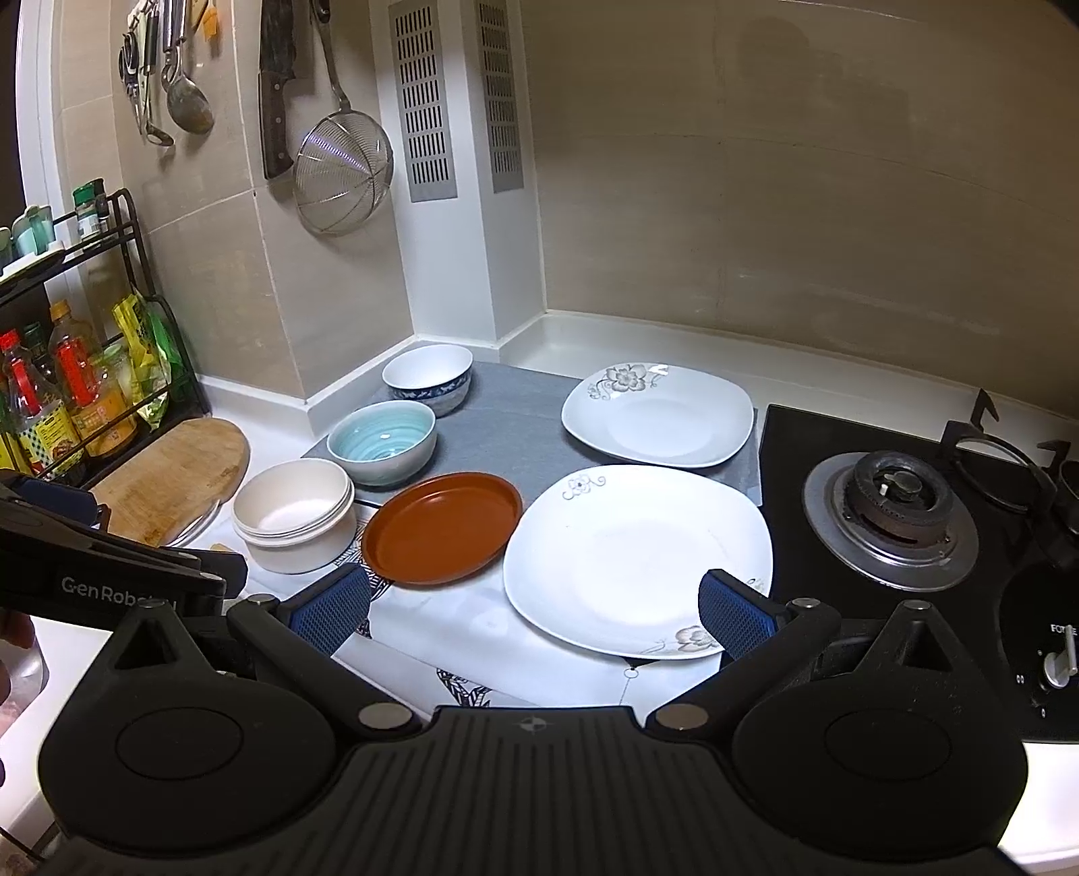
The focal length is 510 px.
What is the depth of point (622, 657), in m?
0.319
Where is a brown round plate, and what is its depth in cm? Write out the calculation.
Pixel: (442, 526)
Edge pixels: (363, 558), (522, 502)
Size in the image = √((522 - 363)² + (558 - 502)²) = 169 px
Real size ≈ 14.6 cm
Distance = focal length · real size / size in the image = 510 · 14.6 / 169 = 44.1 cm
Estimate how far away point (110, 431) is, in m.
0.549
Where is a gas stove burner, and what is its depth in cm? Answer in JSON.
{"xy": [889, 508], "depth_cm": 38.9}
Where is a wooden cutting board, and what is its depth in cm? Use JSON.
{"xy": [168, 475], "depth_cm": 54.8}
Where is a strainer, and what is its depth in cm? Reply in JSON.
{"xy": [340, 172], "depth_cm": 49.0}
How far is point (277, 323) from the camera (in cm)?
53.6
